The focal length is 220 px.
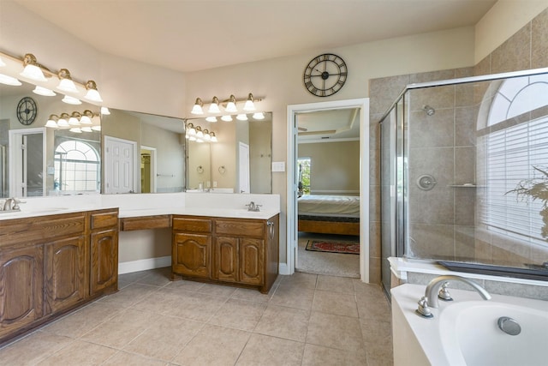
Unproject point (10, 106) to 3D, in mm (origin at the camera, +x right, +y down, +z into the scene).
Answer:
(-2222, -643, 1819)

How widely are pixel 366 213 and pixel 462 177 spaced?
3.04ft

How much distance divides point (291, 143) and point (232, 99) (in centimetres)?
96

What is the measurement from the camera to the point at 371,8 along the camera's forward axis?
189 centimetres

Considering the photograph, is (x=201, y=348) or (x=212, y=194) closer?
(x=201, y=348)

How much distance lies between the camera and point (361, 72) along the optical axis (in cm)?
242

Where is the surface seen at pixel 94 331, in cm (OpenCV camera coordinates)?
(-136, 112, 163)

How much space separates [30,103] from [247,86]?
210 centimetres

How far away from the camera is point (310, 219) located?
409 cm

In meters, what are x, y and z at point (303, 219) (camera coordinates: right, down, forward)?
(0.57, 0.69, 4.13)

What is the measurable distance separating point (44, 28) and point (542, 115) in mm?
4194

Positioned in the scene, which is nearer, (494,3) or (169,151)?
(494,3)

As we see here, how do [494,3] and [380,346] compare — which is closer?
[380,346]

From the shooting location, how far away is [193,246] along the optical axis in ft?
7.77

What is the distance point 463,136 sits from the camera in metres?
2.06

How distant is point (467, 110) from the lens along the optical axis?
6.62 feet

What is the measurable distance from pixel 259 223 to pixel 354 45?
2.24 metres

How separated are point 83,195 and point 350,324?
2936mm

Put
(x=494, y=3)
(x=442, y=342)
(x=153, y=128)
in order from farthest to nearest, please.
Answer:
(x=153, y=128) → (x=494, y=3) → (x=442, y=342)

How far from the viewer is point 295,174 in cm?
276

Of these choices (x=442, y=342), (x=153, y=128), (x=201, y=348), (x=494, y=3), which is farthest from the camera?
(x=153, y=128)

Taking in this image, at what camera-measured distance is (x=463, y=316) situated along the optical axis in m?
1.03

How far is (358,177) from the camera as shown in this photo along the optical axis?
660 cm
